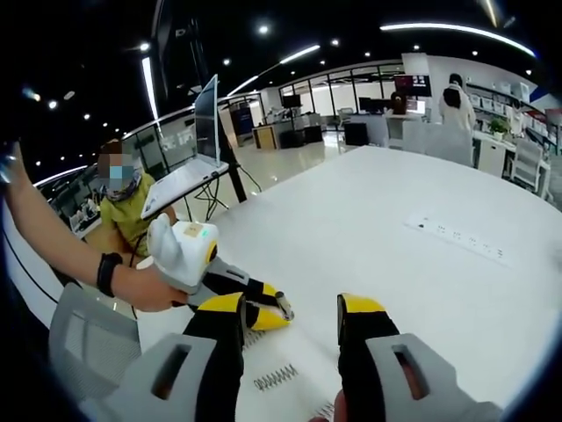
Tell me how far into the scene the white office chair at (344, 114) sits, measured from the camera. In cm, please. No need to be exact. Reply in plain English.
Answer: The depth is 453 centimetres.
